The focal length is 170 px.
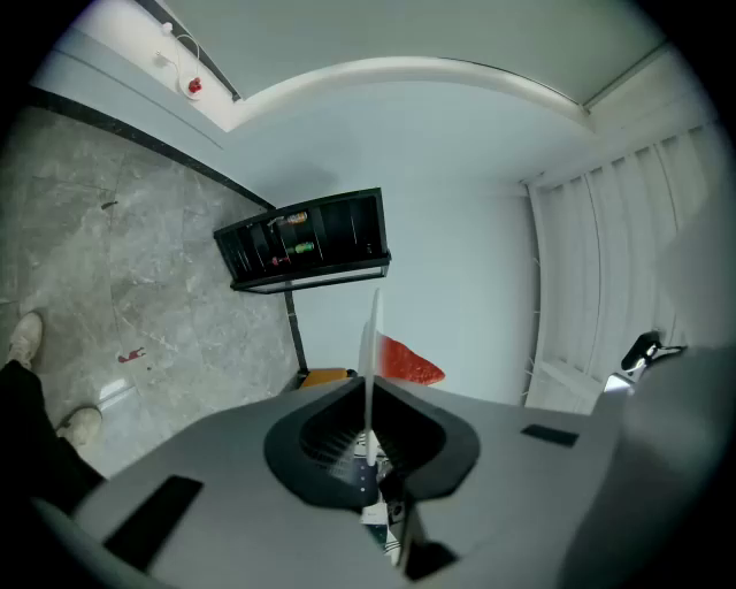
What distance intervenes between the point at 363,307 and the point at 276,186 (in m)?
1.31

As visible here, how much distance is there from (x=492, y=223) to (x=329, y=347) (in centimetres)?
207.1

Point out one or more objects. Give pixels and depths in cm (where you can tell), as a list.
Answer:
- plate [372, 344]
- wedge [406, 361]: 13.9 cm

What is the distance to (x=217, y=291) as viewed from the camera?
914 mm

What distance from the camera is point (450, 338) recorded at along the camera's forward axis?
159.3 cm

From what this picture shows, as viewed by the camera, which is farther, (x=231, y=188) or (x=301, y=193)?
(x=301, y=193)

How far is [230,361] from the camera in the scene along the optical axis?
0.93 m

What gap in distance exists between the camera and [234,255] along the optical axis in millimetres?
1003

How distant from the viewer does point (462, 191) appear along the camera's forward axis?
1.44m

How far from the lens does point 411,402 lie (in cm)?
7.3

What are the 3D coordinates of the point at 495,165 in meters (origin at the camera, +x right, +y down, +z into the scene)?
(1.060, -1.076, 1.058)

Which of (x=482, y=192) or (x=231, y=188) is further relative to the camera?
(x=482, y=192)

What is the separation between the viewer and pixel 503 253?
4.780ft

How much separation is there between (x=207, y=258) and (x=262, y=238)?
382mm

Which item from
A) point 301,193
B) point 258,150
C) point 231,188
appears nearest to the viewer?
point 258,150

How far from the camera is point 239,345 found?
3.404ft

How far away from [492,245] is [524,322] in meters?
0.92

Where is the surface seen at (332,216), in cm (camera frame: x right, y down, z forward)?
(-23.0, -50.3, 107.0)
